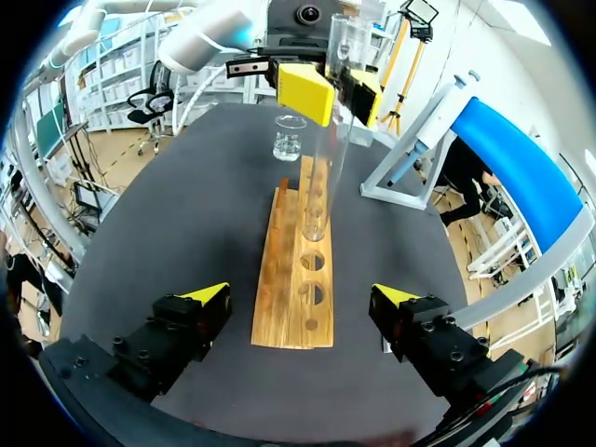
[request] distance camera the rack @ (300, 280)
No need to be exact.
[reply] 6 inches
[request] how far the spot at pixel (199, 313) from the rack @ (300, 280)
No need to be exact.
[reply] 4 inches
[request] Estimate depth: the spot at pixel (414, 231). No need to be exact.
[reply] 13 inches
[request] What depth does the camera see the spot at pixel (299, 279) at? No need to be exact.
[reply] 6 inches
